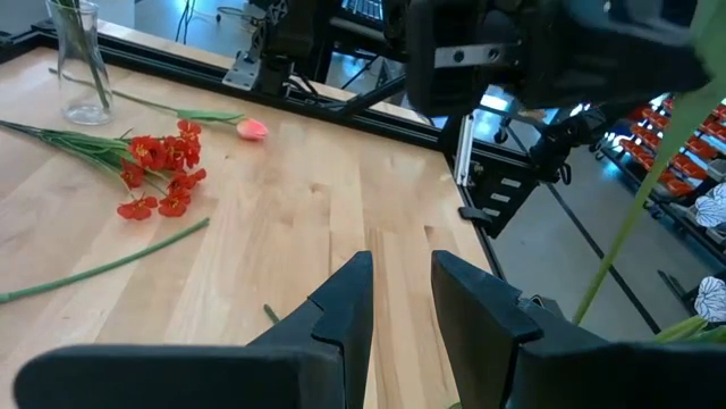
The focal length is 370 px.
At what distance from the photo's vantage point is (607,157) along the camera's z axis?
4.030 meters

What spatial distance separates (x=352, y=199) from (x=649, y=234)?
3.374 meters

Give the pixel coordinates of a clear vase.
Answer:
[82,57]

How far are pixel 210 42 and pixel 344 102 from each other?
2792 millimetres

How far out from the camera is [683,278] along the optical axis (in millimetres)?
2577

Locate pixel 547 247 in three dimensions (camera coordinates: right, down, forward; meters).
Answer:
(1.165, 0.250, 2.351)

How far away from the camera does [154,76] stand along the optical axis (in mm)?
632

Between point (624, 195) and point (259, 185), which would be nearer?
point (259, 185)

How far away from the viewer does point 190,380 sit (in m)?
0.035

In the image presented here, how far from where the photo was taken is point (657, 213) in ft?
11.042

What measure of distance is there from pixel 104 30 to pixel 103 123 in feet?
1.053

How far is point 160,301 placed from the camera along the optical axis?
13.09 inches

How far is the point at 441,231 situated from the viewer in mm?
553

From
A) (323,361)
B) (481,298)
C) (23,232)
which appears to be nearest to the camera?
(323,361)

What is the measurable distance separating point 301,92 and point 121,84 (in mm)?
298

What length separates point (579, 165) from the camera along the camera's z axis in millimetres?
3689

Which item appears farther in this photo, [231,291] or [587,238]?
[587,238]

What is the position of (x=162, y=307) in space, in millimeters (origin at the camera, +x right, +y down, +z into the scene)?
(-183, 89, 329)
